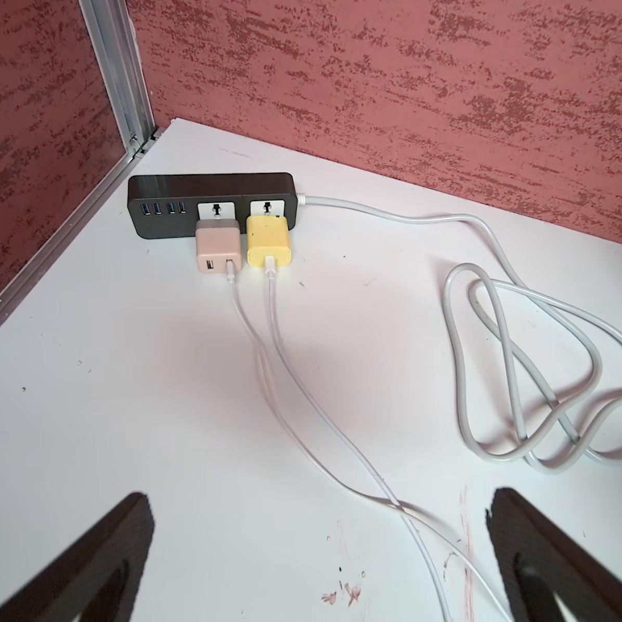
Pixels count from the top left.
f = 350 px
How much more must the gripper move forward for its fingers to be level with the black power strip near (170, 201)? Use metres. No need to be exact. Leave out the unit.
0.27
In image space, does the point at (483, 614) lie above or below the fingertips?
below
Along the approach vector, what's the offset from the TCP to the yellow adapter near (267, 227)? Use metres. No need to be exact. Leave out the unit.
0.28
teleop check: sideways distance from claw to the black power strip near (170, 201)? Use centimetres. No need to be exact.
14 to the left
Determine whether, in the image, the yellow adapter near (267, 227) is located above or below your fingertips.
above
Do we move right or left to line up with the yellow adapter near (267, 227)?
left
